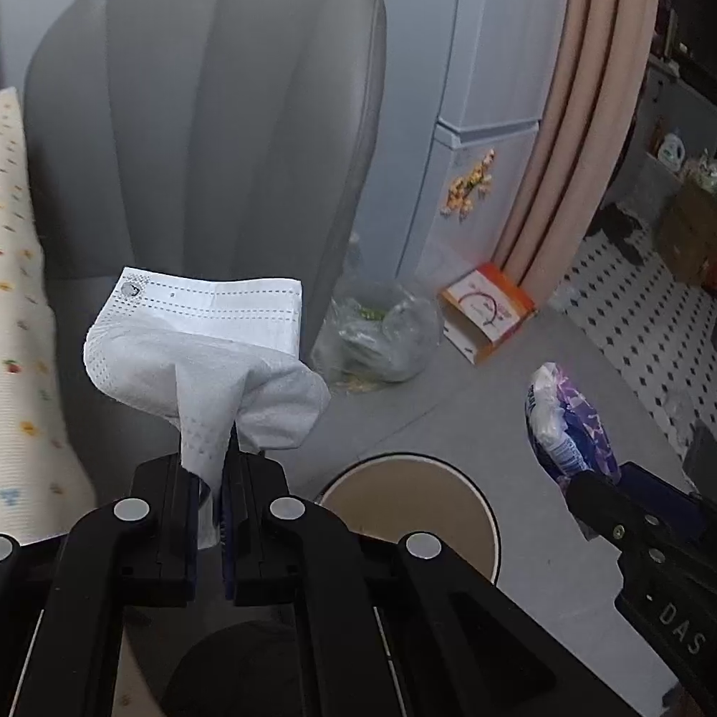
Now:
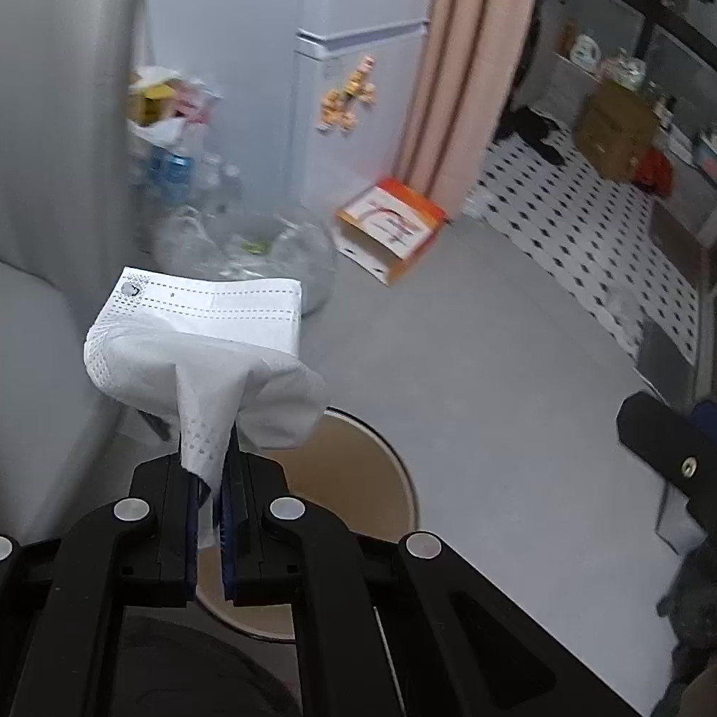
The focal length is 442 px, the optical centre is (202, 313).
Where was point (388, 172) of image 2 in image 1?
[488, 259]
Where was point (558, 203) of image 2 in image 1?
[632, 303]
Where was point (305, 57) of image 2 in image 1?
[441, 145]
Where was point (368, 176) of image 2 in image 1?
[471, 260]
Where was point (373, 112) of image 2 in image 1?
[486, 201]
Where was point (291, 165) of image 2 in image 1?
[410, 241]
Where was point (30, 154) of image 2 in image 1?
[230, 197]
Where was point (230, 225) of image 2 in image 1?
[348, 289]
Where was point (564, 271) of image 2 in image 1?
[631, 369]
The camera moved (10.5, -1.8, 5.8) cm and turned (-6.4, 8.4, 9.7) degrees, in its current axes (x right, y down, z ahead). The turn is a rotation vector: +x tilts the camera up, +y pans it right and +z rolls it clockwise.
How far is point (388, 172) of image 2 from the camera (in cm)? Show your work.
In image 1: (488, 259)
Lens distortion: too large to triangulate
Depth by eye ~ 114.2 cm
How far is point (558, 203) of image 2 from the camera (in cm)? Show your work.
In image 1: (632, 303)
Lens distortion: too large to triangulate
Depth by eye ~ 127.3 cm
